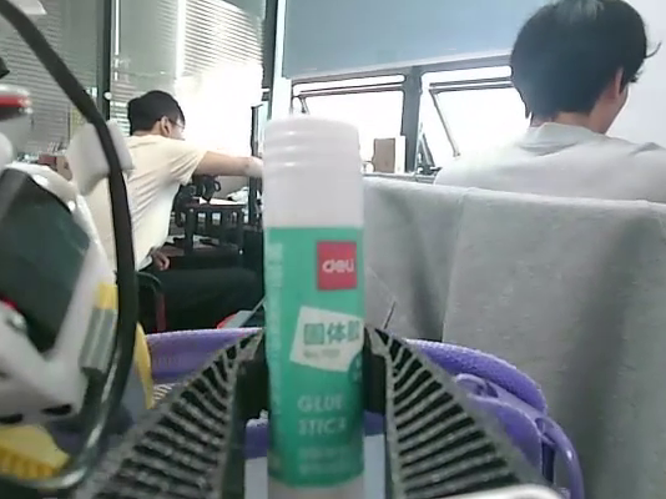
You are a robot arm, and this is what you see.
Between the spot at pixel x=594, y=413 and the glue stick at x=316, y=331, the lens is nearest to the glue stick at x=316, y=331.
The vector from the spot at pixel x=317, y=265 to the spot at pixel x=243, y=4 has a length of 13.0 ft.
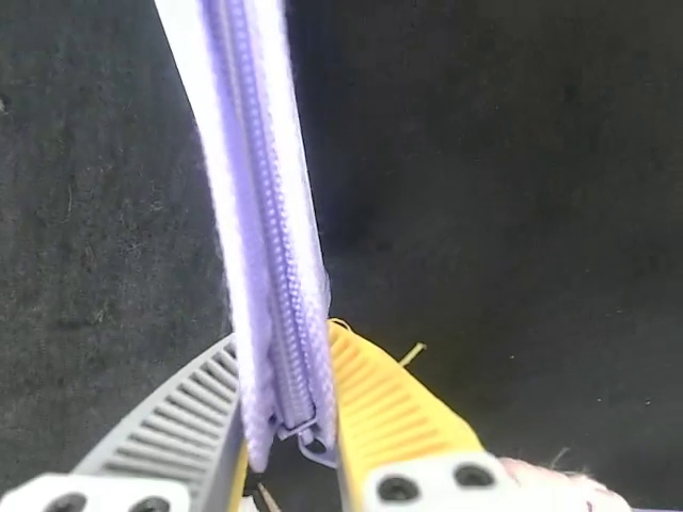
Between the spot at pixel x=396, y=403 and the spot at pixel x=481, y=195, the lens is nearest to the spot at pixel x=396, y=403.
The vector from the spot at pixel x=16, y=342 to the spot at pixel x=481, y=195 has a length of 0.8 ft.
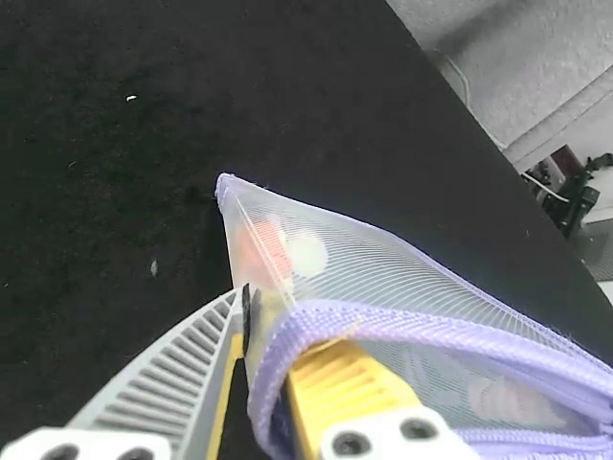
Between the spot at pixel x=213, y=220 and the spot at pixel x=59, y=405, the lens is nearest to the spot at pixel x=59, y=405.
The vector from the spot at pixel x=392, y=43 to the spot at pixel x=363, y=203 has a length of 0.6 ft.
